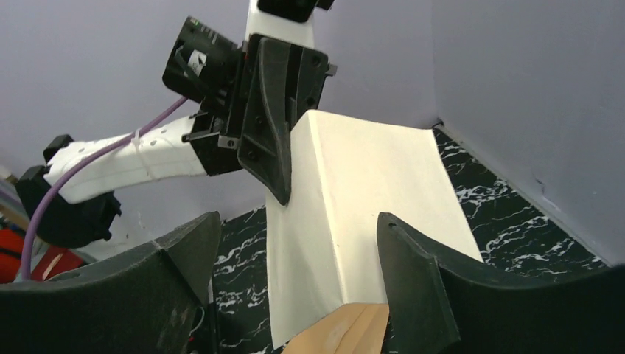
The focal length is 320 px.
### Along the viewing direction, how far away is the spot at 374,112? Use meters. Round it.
Roughly 0.88 meters.

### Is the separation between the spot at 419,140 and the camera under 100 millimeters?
No.

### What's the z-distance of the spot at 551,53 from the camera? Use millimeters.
Roughly 519 millimeters.

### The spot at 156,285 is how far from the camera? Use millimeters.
Roughly 87 millimeters.

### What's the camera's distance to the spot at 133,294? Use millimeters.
Roughly 75 millimeters.

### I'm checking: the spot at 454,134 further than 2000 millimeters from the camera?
No.

